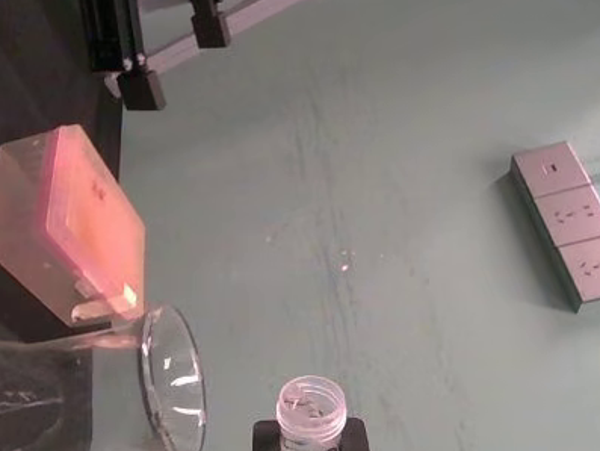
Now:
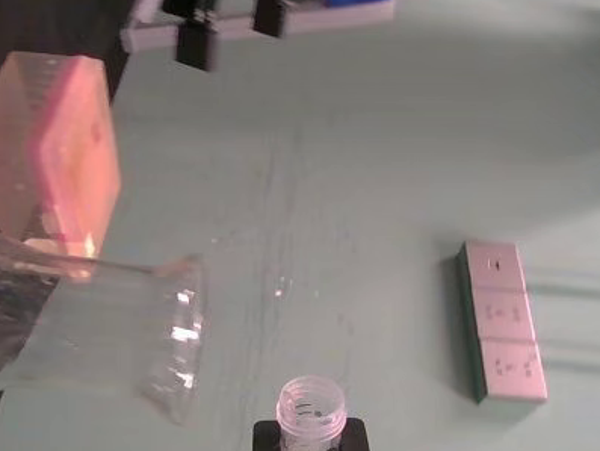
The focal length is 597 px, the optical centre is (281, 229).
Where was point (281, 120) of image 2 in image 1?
[295, 99]
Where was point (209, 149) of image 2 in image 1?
[235, 152]
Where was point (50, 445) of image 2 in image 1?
out of view
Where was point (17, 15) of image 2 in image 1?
out of view
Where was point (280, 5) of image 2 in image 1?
[215, 15]
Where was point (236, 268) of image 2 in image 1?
[297, 256]
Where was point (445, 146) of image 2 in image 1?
[463, 66]
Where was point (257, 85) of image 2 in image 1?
[261, 74]
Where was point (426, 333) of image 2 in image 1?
[502, 258]
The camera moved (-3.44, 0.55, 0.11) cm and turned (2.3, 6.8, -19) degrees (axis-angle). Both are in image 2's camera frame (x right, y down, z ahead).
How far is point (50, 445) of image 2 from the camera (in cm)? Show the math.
Match in image 1: out of view, so can't triangulate
Depth ~ 73.5 cm
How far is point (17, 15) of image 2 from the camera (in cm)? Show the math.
Match in image 1: out of view, so can't triangulate
Depth ~ 36.3 cm
